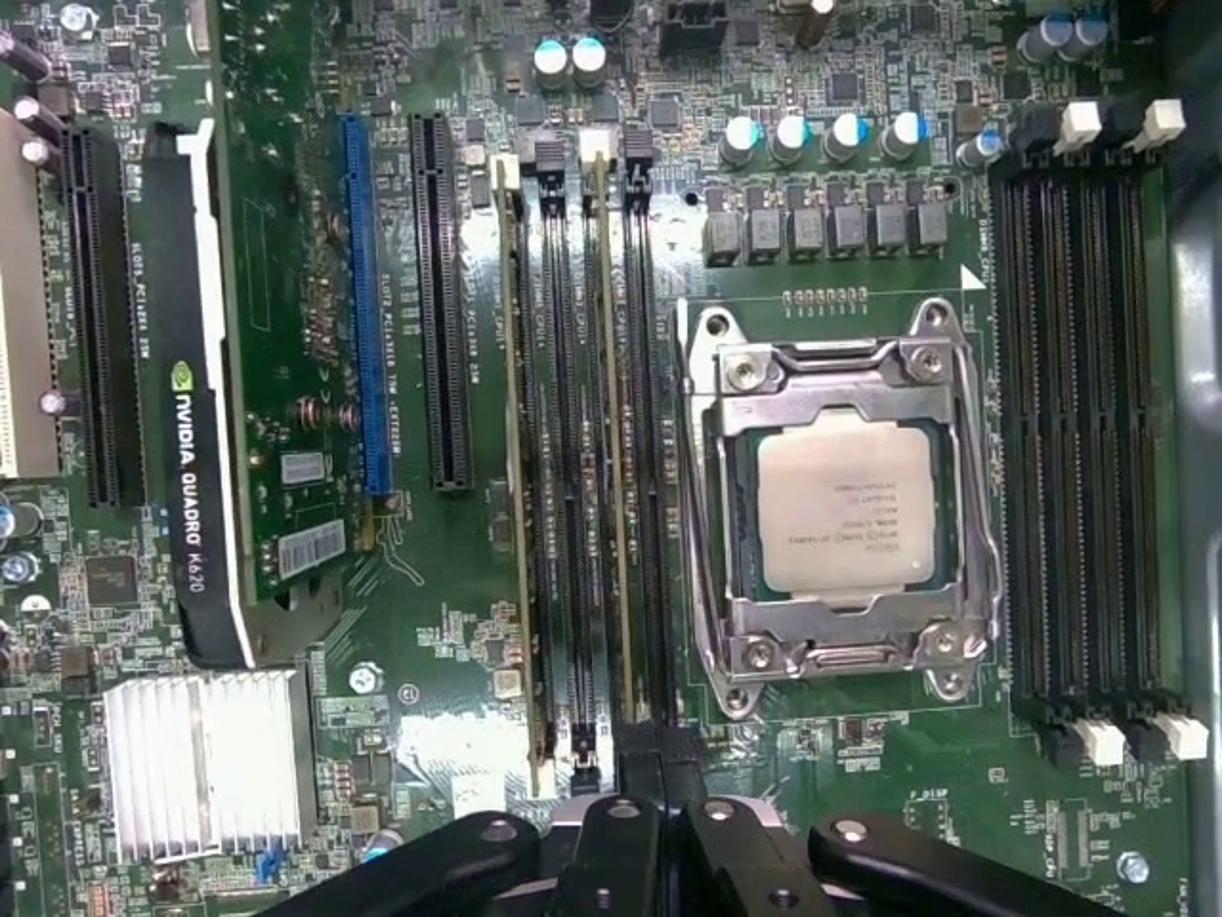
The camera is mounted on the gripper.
the square silver processor seen at x=850, y=505 - width:
4.4 centimetres.
the square silver processor seen at x=850, y=505 observed depth:
18.5 centimetres.
